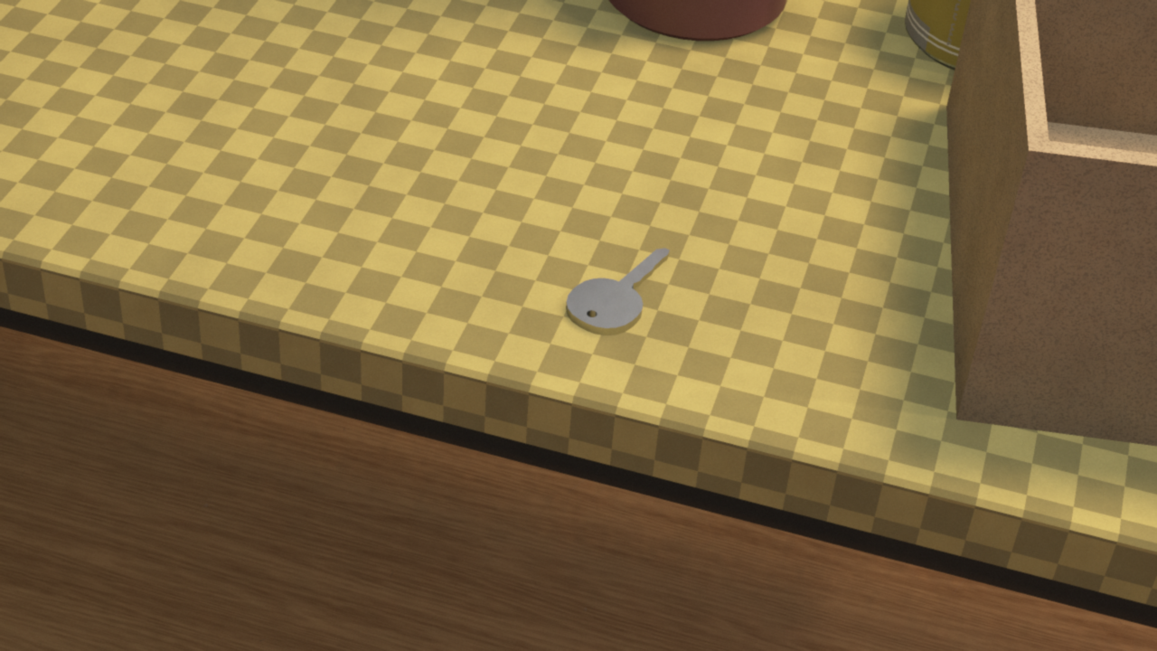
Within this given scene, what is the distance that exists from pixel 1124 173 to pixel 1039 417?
0.11 meters

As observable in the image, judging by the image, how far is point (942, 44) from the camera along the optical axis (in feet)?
2.79

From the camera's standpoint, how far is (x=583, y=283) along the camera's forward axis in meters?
0.72

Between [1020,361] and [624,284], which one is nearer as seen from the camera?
[1020,361]

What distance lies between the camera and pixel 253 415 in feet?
5.87

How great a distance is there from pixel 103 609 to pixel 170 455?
0.611 feet

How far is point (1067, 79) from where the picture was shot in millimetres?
811

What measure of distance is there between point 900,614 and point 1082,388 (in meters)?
1.02

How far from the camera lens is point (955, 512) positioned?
0.66m

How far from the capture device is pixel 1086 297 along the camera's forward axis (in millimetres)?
642

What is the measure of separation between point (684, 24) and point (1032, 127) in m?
0.27

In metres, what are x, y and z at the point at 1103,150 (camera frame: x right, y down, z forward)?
(0.168, -0.056, 0.609)

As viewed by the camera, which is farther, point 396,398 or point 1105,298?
point 396,398

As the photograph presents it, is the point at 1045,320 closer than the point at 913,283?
Yes

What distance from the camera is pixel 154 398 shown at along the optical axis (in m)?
1.80

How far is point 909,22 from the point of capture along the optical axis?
86.7 centimetres

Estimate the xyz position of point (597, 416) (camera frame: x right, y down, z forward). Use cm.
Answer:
(0.7, 3.3, 68.3)

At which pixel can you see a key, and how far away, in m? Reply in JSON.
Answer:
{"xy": [612, 299], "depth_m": 0.718}
